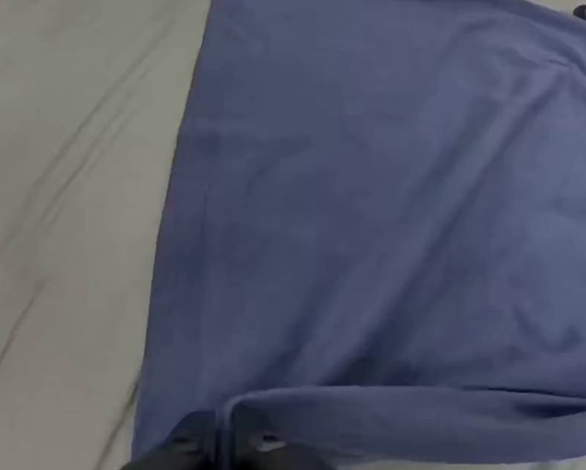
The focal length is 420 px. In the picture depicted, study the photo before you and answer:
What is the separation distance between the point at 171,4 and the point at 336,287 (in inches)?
9.76

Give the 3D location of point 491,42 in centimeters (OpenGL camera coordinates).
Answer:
(18.7, 17.2, -33.9)

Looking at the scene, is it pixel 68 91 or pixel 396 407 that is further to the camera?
pixel 68 91

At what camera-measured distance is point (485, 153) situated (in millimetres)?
252

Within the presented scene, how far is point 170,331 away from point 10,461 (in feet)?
0.278

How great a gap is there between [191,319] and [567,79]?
39.3cm

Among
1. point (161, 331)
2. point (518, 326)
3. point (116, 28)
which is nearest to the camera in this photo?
point (161, 331)

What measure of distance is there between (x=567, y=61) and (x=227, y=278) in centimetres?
40.8

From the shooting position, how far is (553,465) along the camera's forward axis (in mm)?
161

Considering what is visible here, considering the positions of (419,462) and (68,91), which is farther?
(68,91)

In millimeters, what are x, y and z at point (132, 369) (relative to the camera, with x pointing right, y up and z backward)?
(-61, -53, -151)

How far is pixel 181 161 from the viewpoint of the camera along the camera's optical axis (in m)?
0.207

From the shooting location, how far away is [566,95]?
32.0 cm

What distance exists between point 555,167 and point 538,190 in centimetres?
3.6

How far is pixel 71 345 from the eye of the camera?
150mm

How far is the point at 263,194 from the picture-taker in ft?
0.672

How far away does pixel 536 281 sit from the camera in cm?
21.2

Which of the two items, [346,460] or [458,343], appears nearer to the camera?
[346,460]

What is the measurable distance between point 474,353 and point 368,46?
0.732 feet

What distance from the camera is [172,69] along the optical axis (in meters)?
0.242

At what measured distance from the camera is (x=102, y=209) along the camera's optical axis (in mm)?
184

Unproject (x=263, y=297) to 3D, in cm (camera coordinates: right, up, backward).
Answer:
(-1.2, -2.6, -17.6)

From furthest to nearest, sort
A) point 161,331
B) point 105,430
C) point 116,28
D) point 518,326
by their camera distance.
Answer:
1. point 116,28
2. point 518,326
3. point 161,331
4. point 105,430
